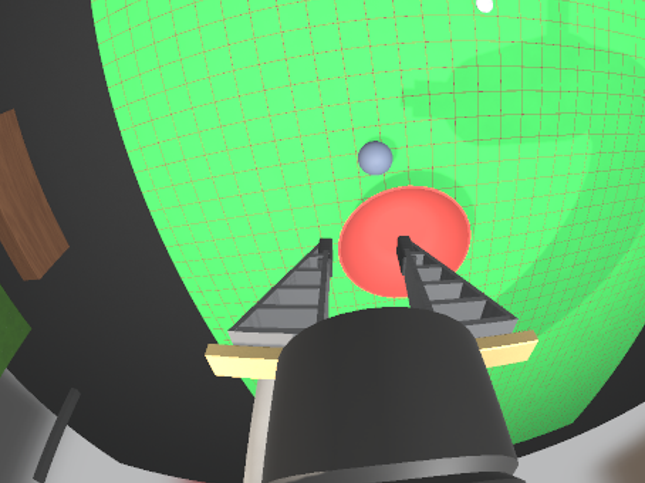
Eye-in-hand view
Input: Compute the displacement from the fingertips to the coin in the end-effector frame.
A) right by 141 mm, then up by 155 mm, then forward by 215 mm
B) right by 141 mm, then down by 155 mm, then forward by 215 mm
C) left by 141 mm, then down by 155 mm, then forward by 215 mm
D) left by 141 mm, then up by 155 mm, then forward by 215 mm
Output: A) right by 141 mm, then up by 155 mm, then forward by 215 mm
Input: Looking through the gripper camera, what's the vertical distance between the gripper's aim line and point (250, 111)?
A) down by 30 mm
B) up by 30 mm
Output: B) up by 30 mm
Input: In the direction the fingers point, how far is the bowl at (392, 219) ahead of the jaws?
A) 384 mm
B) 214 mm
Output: B) 214 mm
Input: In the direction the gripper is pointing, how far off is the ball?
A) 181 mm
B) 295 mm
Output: A) 181 mm
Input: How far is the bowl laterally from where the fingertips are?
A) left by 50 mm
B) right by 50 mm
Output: B) right by 50 mm
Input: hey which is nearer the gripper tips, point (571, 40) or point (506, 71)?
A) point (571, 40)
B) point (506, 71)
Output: B) point (506, 71)
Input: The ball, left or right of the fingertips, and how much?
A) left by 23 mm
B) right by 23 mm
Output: B) right by 23 mm
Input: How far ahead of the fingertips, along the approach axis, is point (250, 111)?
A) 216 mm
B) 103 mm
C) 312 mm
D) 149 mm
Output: A) 216 mm
